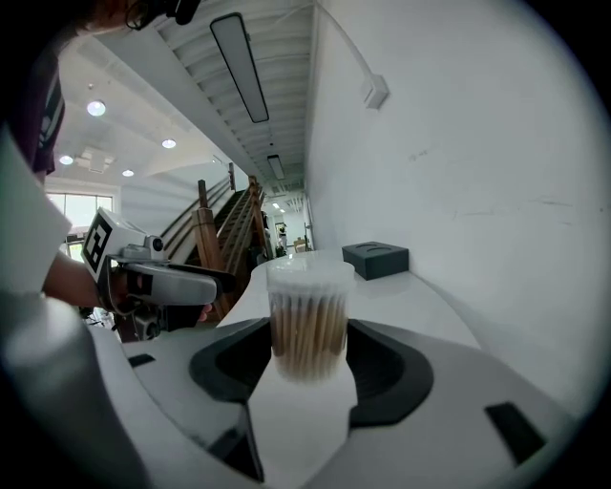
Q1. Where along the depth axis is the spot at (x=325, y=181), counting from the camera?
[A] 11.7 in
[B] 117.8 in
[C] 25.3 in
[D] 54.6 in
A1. D

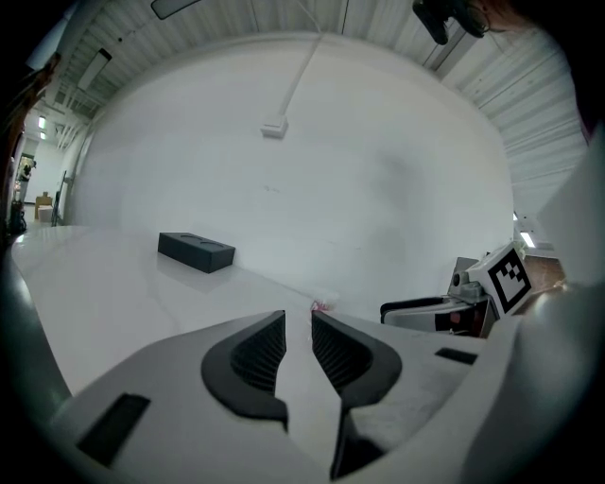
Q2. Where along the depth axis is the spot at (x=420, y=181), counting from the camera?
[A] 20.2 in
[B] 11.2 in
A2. A

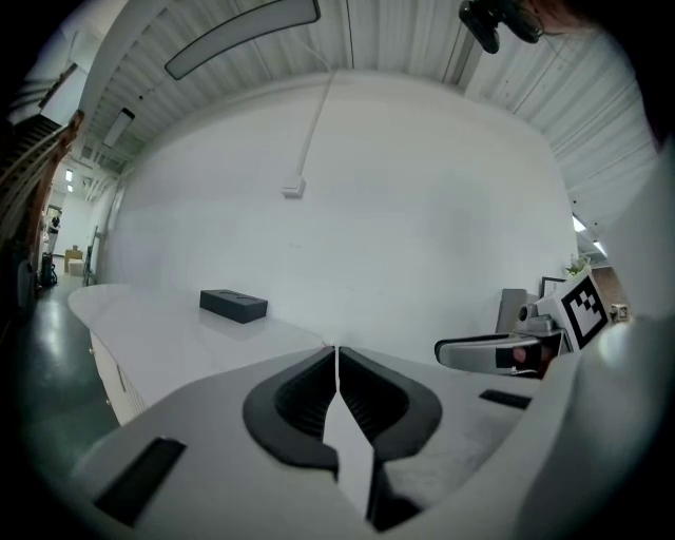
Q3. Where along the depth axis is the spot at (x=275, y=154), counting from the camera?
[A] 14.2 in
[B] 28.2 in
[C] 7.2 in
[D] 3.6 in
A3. B

